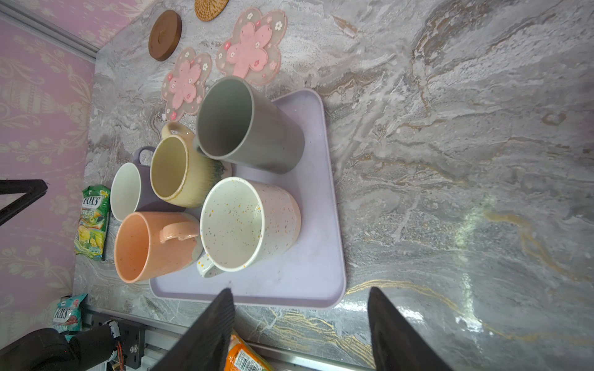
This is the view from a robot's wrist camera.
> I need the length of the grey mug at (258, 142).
I make the grey mug at (258, 142) about 12.9 cm.
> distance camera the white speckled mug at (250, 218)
The white speckled mug at (250, 218) sits about 30.3 cm away.
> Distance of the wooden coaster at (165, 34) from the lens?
I'd say 48.5 cm.
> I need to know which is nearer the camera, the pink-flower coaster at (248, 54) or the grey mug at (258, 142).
The grey mug is the nearer one.
